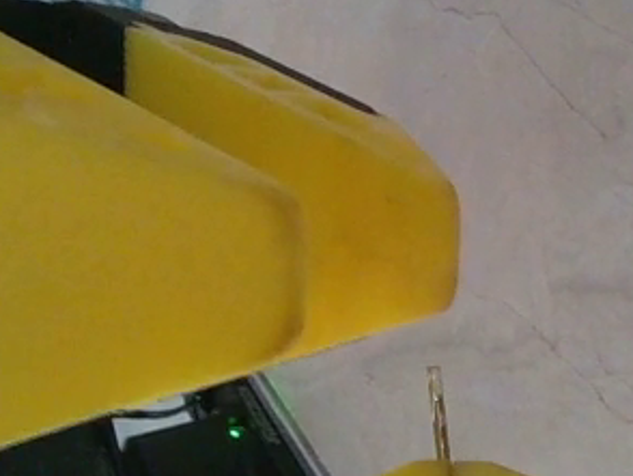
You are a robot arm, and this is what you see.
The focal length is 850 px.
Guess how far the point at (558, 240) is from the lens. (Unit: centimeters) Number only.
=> 24.0
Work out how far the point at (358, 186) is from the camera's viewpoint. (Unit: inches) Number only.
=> 4.1
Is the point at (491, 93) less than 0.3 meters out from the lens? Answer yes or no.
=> Yes.
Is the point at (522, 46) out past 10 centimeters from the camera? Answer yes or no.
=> Yes.
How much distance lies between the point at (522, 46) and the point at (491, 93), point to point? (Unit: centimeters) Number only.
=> 2.1
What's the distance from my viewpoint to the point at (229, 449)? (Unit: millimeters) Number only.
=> 450
